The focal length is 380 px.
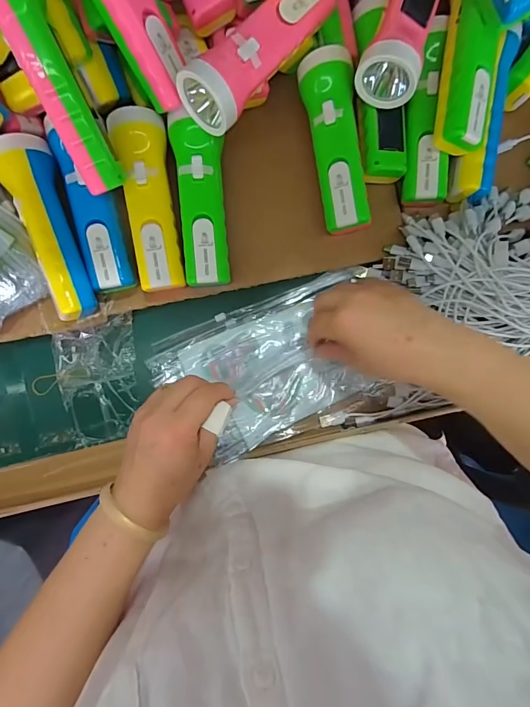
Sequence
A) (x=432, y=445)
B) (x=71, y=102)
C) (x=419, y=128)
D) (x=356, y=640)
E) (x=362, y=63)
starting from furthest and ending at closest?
(x=432, y=445)
(x=419, y=128)
(x=362, y=63)
(x=71, y=102)
(x=356, y=640)

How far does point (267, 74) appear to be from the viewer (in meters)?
0.32

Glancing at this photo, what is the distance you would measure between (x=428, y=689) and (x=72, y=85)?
1.413 feet

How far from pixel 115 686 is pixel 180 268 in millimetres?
314

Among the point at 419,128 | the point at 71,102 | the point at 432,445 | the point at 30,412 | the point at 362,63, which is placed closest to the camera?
the point at 71,102

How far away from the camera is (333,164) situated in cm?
35.6

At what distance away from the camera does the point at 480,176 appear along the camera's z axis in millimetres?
357

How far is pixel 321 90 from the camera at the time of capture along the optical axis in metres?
0.35

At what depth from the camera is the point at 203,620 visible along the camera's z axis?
0.24 metres

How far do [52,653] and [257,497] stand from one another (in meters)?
0.18

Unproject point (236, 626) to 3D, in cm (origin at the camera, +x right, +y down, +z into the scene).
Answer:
(-1.7, 16.5, 22.6)

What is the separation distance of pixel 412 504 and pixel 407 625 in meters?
0.09

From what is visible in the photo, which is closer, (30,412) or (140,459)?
(140,459)

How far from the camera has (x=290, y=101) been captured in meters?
0.39

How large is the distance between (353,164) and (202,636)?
1.292 ft

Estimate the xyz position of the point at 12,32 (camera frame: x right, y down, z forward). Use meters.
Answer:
(-0.177, -0.225, 0.263)

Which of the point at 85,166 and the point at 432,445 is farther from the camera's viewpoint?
the point at 432,445

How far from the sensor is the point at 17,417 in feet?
1.36

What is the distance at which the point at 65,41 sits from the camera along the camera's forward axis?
298mm

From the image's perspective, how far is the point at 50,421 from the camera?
0.41 metres

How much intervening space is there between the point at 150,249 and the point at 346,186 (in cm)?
19.4

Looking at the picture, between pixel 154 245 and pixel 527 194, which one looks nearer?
pixel 154 245

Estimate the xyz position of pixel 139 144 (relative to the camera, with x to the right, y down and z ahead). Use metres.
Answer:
(-0.116, -0.192, 0.345)
